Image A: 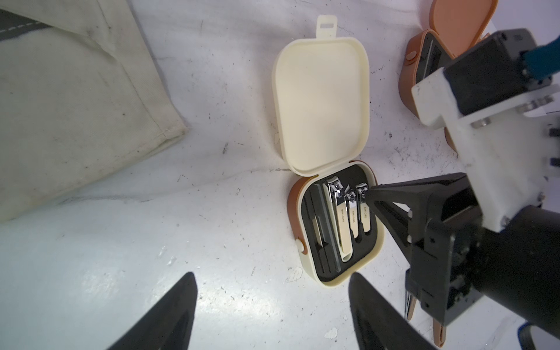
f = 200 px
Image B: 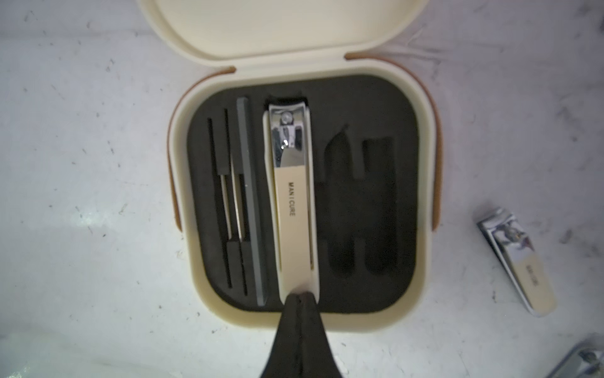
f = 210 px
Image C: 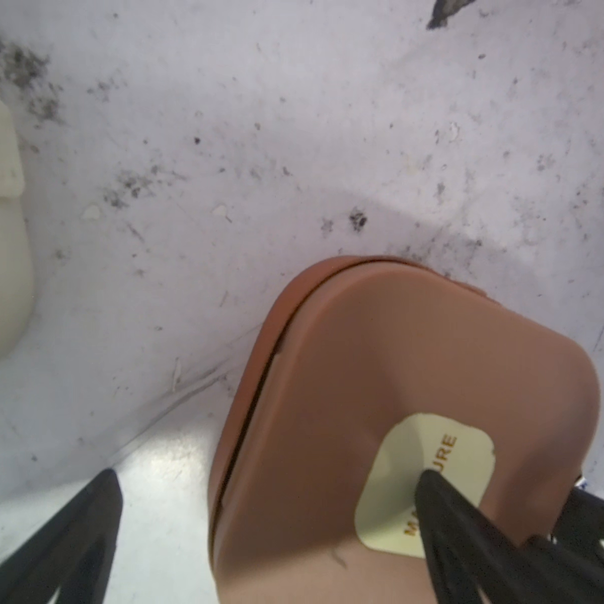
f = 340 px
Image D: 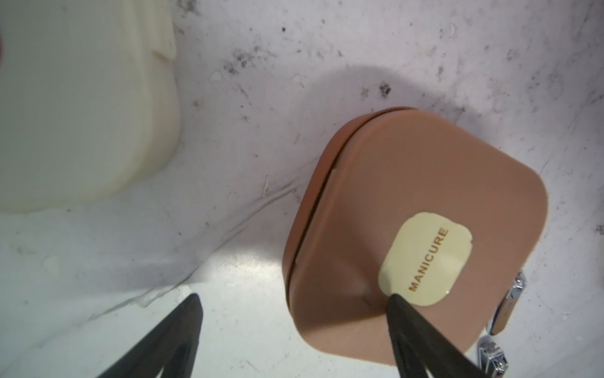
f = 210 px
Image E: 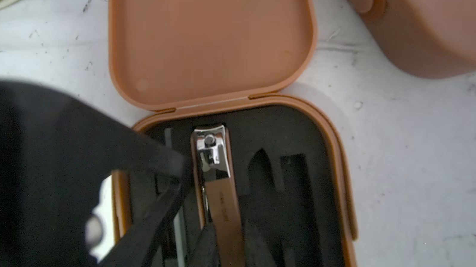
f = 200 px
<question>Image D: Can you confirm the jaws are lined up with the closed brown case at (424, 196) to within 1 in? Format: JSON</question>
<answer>{"answer": false}</answer>
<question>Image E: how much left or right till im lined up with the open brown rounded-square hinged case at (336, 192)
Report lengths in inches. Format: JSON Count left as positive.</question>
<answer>{"left_in": -1.8}</answer>
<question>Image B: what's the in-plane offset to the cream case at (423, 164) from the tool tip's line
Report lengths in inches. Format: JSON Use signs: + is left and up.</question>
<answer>{"left_in": -1.9, "up_in": 2.3}</answer>
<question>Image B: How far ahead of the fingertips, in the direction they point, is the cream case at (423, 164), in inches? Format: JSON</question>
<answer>{"answer_in": 0.6}</answer>
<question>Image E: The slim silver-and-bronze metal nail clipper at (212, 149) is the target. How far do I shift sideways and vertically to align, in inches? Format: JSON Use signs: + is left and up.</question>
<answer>{"left_in": 0.3, "up_in": 1.4}</answer>
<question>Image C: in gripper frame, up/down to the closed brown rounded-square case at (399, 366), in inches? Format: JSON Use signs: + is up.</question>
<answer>{"up_in": 1.3}</answer>
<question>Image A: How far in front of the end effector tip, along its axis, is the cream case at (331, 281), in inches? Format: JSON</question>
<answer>{"answer_in": 2.9}</answer>
